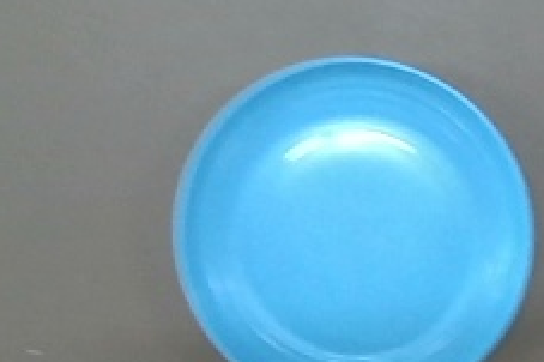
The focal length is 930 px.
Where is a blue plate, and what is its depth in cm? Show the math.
Position in the image: (351, 212)
Edge pixels: (176, 234), (533, 234)
Size in pixels = 533 - 176 = 357 px
Actual size ≈ 19.9 cm
Depth = focal length × actual size / size in pixels = 930 × 19.9 / 357 = 51.8 cm
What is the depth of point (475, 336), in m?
0.535
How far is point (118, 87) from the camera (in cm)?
53.0
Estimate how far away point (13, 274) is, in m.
0.551
